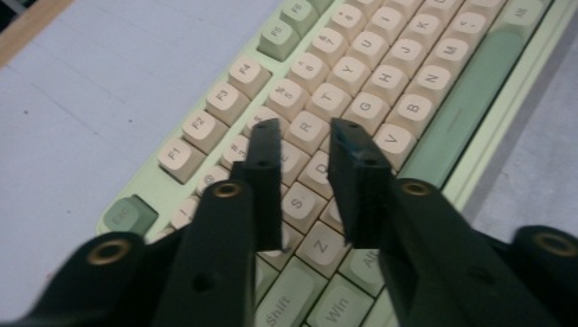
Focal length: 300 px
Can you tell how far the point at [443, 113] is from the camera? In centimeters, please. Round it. 14 cm.
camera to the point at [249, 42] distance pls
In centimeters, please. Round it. 17 cm.
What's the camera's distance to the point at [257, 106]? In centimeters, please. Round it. 16 cm.
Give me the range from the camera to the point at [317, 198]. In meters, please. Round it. 0.13 m.
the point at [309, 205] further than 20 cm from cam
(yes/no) No.
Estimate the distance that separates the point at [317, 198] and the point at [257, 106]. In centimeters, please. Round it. 6 cm.
